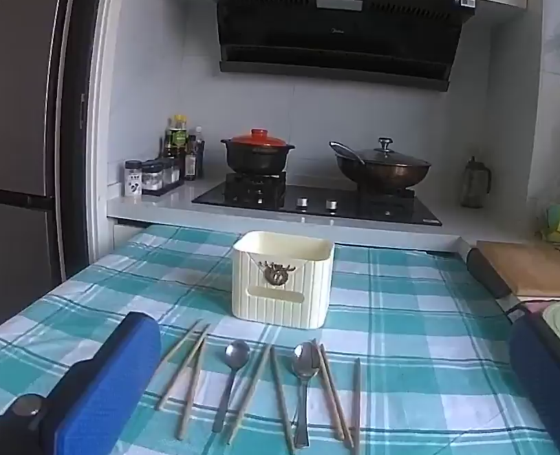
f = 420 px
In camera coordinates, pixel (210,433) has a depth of 44.2 centimetres.
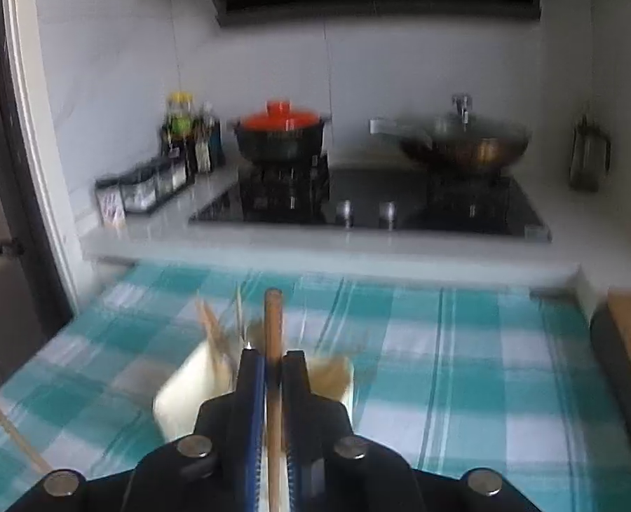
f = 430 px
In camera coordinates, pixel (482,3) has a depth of 89.9 centimetres.
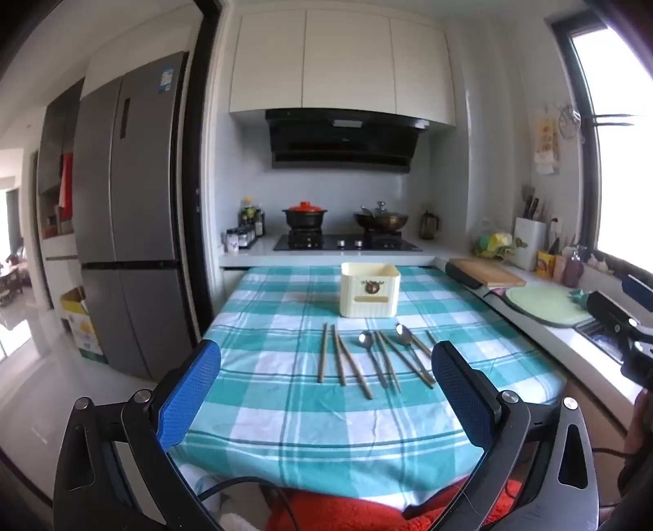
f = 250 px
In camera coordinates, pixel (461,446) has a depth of 27.5 centimetres.
